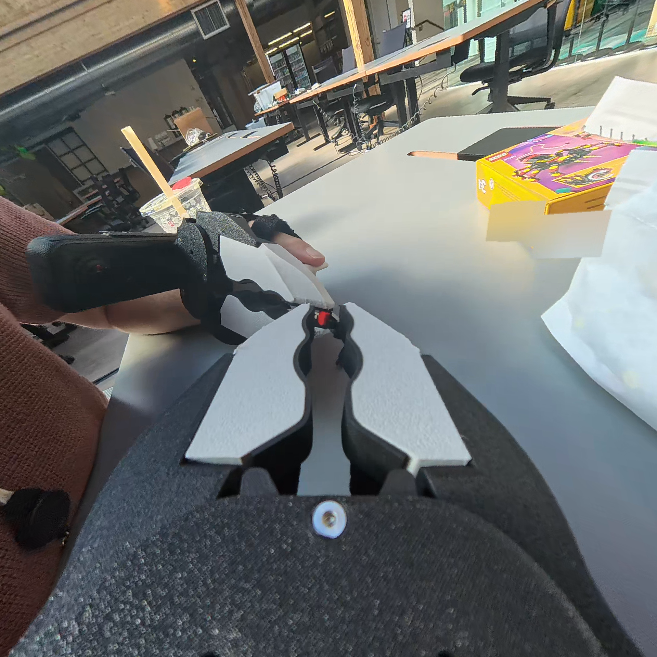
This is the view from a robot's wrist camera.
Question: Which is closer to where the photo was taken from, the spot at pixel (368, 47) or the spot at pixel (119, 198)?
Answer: The spot at pixel (368, 47)

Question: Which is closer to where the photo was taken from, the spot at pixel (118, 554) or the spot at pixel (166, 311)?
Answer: The spot at pixel (118, 554)

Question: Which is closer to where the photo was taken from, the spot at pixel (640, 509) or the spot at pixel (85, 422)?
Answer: The spot at pixel (640, 509)

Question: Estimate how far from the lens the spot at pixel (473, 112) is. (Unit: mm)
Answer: 2998 mm

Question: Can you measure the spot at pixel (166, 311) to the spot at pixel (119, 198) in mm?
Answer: 6249 mm

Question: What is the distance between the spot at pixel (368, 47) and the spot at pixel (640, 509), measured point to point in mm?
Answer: 5136 mm

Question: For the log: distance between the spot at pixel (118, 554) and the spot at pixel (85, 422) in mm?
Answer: 302 mm

